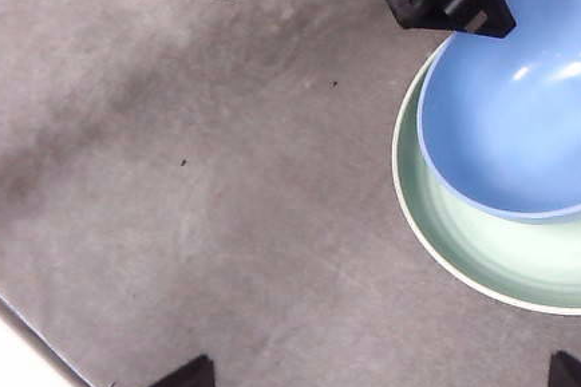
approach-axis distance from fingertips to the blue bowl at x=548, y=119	0.251 m.
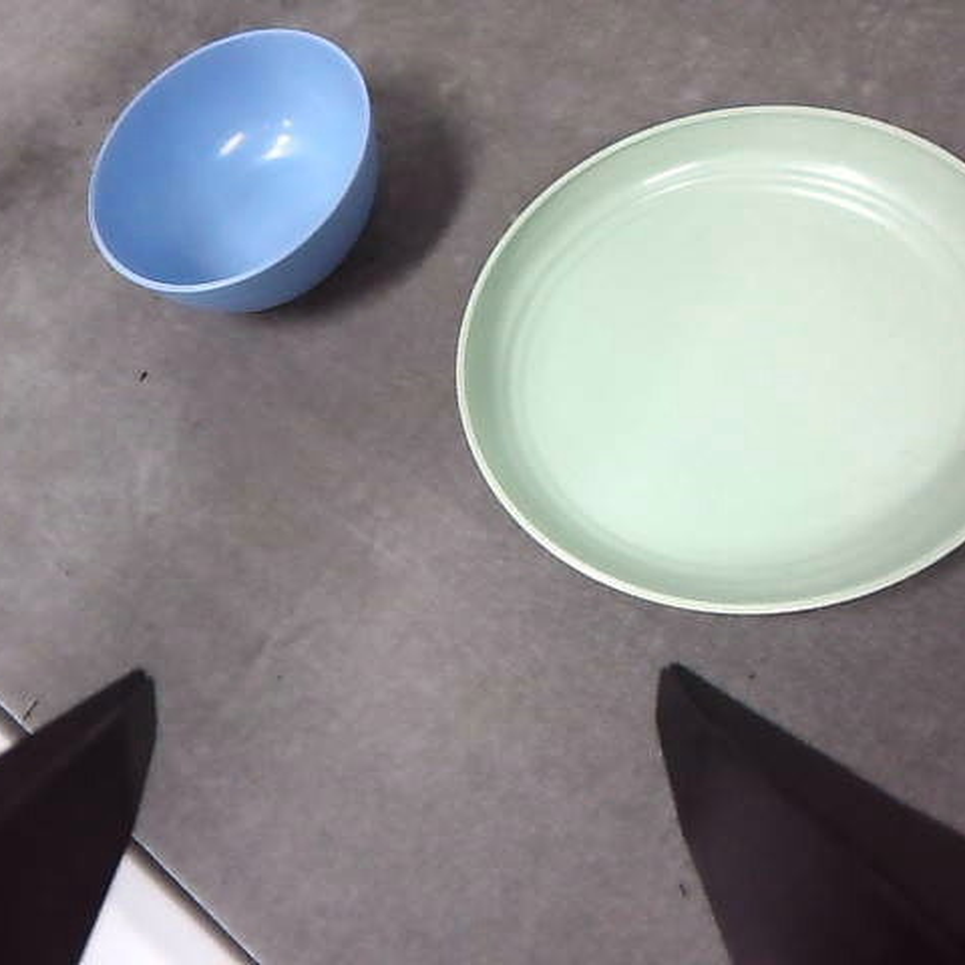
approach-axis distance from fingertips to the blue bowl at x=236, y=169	0.368 m.
